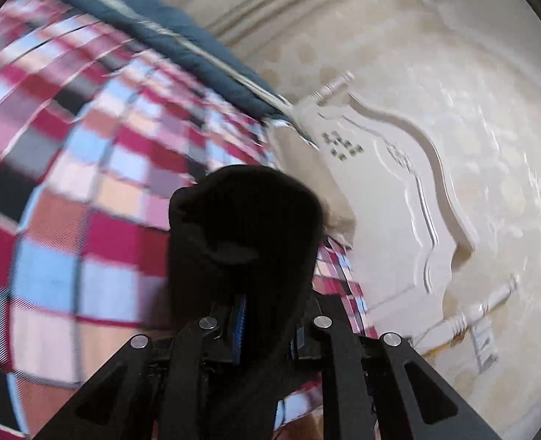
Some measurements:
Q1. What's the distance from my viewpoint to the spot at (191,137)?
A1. approx. 44.2 centimeters

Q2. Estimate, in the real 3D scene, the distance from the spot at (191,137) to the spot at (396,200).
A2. approx. 82.2 centimeters

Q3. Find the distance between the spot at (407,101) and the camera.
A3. approx. 100.4 centimeters

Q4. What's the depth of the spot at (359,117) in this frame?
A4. approx. 110.7 centimeters

